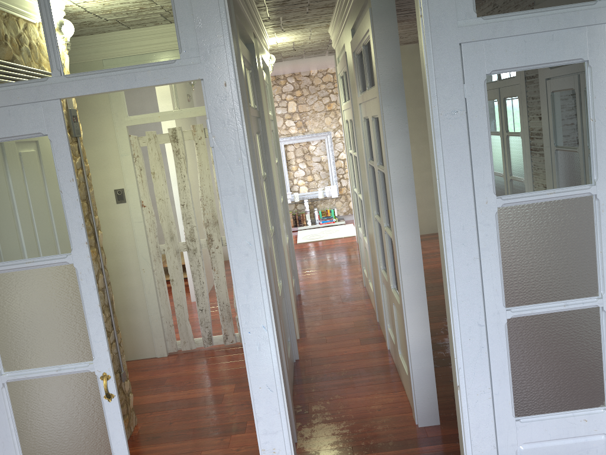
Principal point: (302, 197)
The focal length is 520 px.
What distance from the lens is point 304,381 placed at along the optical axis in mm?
4114

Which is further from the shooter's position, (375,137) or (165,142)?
(165,142)

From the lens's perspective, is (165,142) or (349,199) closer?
(165,142)

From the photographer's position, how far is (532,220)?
1.95 metres

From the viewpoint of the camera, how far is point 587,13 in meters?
1.82

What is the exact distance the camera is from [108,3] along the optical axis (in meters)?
1.85

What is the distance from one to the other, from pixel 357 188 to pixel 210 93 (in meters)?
3.74

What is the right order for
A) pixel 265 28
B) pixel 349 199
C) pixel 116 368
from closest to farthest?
1. pixel 116 368
2. pixel 265 28
3. pixel 349 199

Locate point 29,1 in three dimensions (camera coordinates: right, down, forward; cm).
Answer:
(-96, -69, 185)

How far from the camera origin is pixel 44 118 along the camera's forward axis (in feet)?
6.19

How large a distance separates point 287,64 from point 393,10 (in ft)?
19.2

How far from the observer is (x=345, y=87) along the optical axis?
5398mm

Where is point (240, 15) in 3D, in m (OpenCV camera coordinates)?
(-0.40, -1.17, 3.34)

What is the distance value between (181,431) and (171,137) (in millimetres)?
2456

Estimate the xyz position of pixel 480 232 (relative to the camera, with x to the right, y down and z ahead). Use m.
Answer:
(0.66, 0.13, 1.94)

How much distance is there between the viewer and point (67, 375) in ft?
6.68

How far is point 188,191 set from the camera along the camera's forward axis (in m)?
4.80

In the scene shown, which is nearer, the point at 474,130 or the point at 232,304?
the point at 474,130

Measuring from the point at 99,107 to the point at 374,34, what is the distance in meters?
2.79

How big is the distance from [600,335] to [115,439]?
1922mm

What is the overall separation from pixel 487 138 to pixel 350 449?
86.9 inches

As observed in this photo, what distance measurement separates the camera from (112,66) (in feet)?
6.15

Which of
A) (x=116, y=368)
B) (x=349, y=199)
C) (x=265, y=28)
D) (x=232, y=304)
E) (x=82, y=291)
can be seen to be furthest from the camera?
(x=349, y=199)
